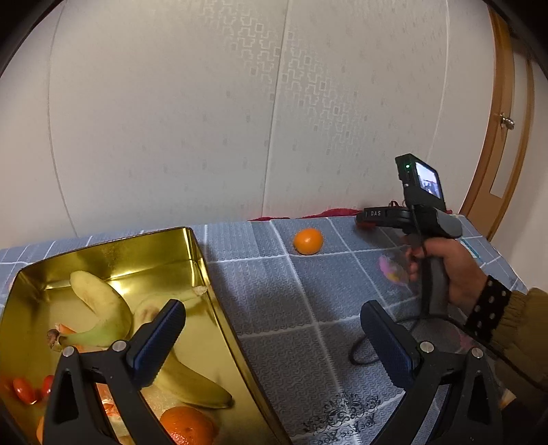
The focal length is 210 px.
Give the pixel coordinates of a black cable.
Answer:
(352,354)

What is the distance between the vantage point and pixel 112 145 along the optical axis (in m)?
0.228

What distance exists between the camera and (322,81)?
0.251 meters

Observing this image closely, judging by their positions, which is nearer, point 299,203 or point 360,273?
point 360,273

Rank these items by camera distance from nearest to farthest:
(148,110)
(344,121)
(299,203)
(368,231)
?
(148,110), (344,121), (368,231), (299,203)

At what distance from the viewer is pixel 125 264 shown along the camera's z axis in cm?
20.6

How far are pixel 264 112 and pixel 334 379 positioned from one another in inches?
13.38

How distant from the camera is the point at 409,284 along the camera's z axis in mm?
259

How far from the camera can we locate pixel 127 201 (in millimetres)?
290

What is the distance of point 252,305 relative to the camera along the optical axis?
0.214m

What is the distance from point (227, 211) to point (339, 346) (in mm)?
275

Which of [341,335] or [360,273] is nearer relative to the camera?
[341,335]

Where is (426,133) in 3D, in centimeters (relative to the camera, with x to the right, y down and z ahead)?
(35.6, -24.3, 34.2)

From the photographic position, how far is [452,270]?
0.174 m

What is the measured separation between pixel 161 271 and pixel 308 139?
0.954 feet

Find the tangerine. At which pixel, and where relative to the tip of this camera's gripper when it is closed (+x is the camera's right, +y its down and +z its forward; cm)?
(308, 240), offset (4.7, -3.2, 14.3)

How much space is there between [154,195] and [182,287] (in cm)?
17.9

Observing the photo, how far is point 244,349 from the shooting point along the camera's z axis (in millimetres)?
173

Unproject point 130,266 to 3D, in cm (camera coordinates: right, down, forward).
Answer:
(-17.1, 3.3, 21.1)

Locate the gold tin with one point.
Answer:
(202, 274)
